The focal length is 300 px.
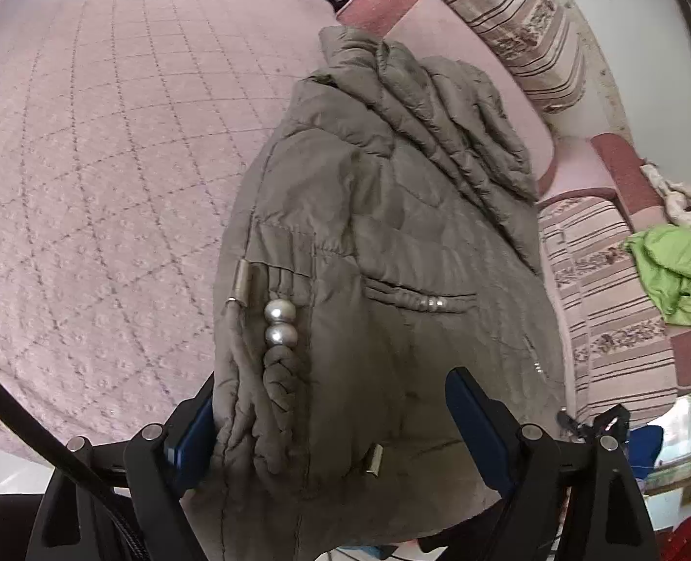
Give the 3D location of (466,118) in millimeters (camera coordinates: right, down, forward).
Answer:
(143, -191, 296)

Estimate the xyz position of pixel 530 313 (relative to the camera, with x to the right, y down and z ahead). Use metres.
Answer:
(0.245, 0.043, 0.343)

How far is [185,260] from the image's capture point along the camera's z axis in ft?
0.41

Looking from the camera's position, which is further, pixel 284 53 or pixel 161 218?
pixel 284 53

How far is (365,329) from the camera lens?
0.461ft

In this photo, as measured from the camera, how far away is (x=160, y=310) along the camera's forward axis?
0.366 feet

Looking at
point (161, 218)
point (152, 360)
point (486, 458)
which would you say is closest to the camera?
point (486, 458)

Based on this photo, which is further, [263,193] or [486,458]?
[263,193]

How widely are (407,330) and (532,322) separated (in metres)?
0.27

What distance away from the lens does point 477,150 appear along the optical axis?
0.32 metres

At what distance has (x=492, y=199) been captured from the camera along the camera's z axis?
1.166 ft

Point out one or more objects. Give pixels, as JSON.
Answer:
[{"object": "pink quilted bed", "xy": [91, 167]}]

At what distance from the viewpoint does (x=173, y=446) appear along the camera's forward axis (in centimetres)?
6.0

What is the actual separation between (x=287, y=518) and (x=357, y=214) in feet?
0.51

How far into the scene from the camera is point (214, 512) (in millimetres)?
67

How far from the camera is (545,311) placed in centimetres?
40.5

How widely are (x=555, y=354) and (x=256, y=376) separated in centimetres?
46.9

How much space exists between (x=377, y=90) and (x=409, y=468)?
30.4 cm
